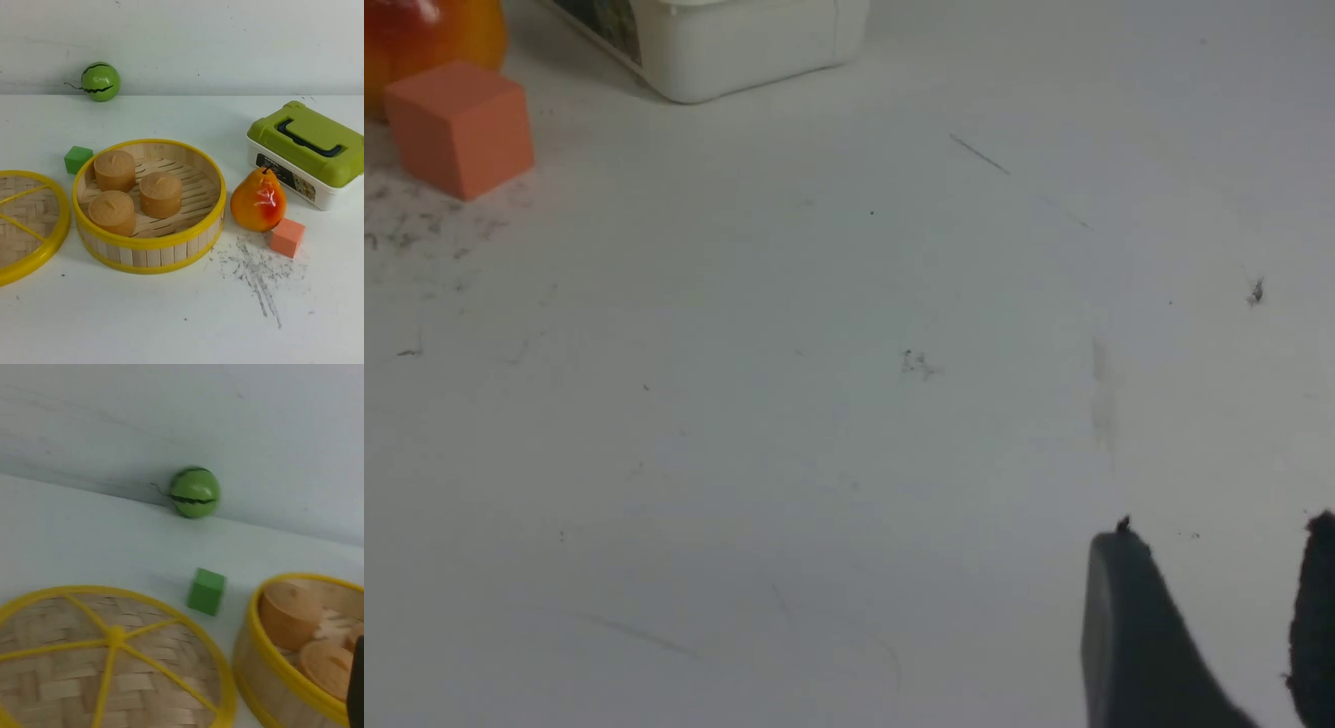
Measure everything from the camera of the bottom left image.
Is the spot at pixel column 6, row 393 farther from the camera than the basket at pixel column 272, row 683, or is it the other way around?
spot at pixel column 6, row 393

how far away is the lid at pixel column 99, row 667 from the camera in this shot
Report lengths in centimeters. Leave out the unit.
38.6

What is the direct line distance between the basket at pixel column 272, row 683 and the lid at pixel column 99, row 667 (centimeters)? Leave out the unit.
14.0

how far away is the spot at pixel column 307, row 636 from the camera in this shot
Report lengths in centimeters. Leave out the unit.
46.7

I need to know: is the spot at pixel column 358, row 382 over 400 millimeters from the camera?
Yes

